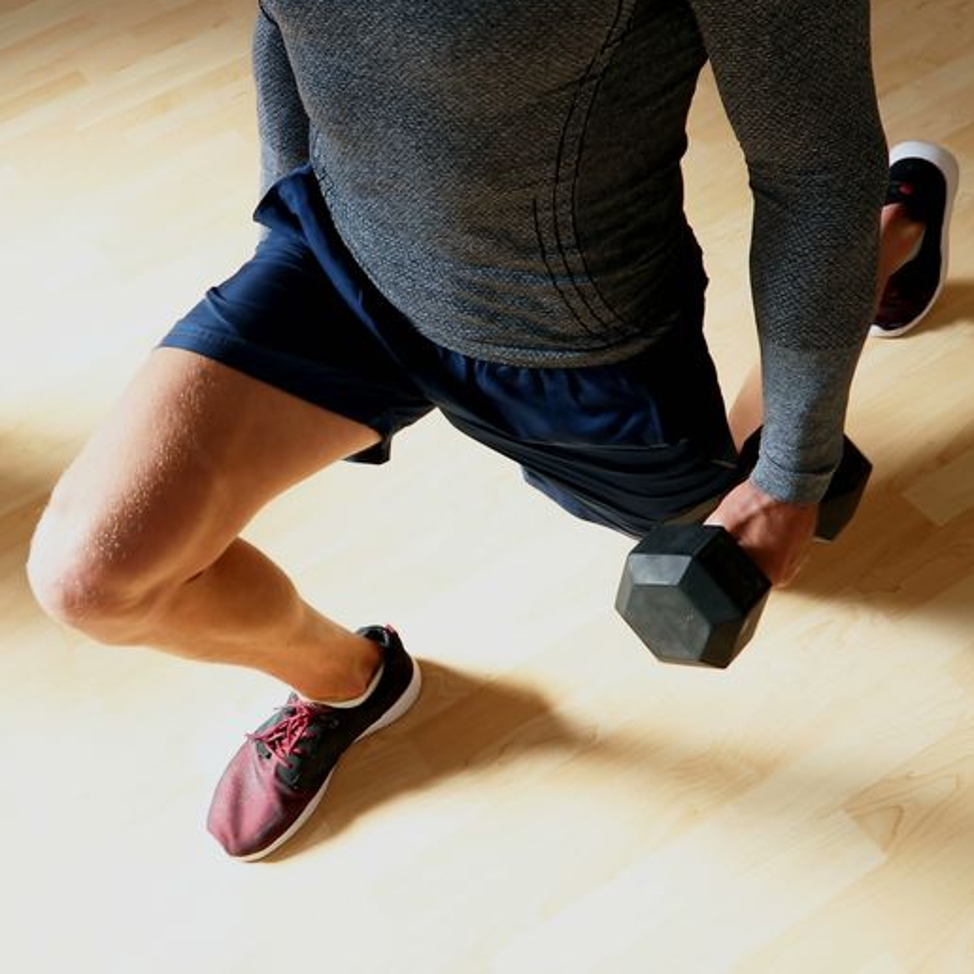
### How big is the black sneaker at (302, 757) along its longest side? Don't use digits.
one foot

### Depth-wise, the navy blue shorts or the black sneaker at (302, 757): which comes first?
the navy blue shorts

